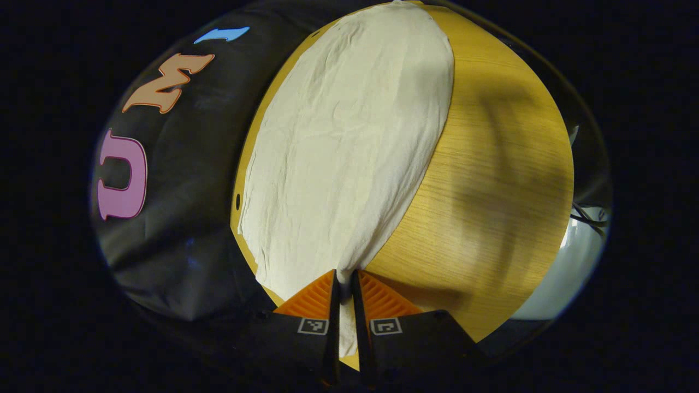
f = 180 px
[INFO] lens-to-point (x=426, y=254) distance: 10.8 cm
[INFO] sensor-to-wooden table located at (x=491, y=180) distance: 8.1 cm
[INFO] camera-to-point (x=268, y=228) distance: 27.9 cm
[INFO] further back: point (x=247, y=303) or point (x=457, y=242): Point (x=247, y=303)
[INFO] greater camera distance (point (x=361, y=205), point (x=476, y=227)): Point (x=361, y=205)
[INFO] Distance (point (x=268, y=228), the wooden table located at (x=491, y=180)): 31.0 cm
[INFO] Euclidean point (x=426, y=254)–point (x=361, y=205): 6.9 cm
